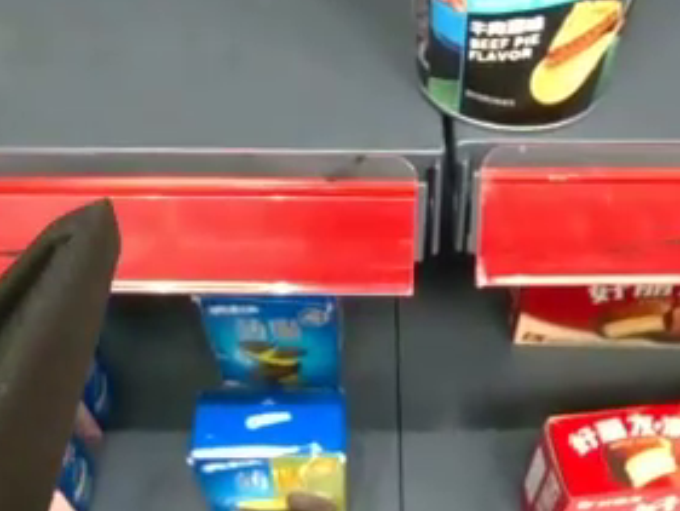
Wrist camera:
Query: Give me the direct distance from the spot at (504, 110) to the spot at (480, 119). Answer in m. Roughly is fine.
Result: 0.01 meters
Query: Depth order question: does the spot at (68, 262) come after the spot at (504, 110) going away from the camera?
Result: no
Query: How far is the spot at (235, 146) from where the picture was taken (m)? Roughly is fine.
Result: 0.26 meters
Query: Is the gap between the camera and the spot at (291, 207) smaller than 0.5 meters?
Result: yes
Query: Depth-wise, how much farther is the spot at (465, 299) than the spot at (238, 359) (m)? Roughly is fine.
Result: 0.09 meters
